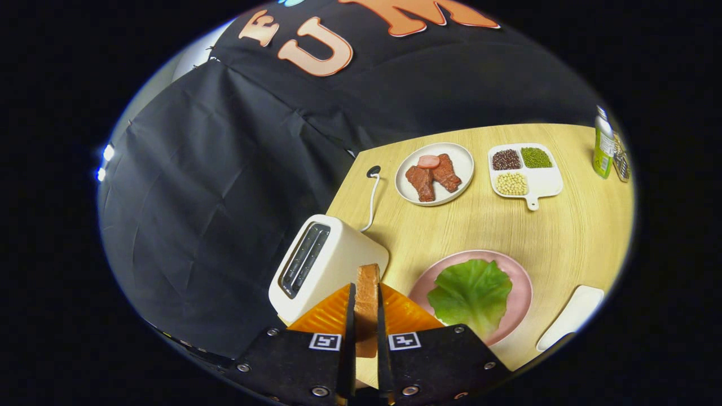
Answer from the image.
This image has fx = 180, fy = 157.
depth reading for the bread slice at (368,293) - 117 mm.
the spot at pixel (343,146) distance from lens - 1006 mm.
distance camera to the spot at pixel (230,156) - 699 mm.
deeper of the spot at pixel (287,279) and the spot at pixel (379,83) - The spot at pixel (379,83).
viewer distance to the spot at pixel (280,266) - 308 mm.
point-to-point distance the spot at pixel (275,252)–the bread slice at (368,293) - 926 mm.
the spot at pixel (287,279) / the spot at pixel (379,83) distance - 746 mm.
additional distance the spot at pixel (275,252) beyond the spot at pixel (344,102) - 152 mm.
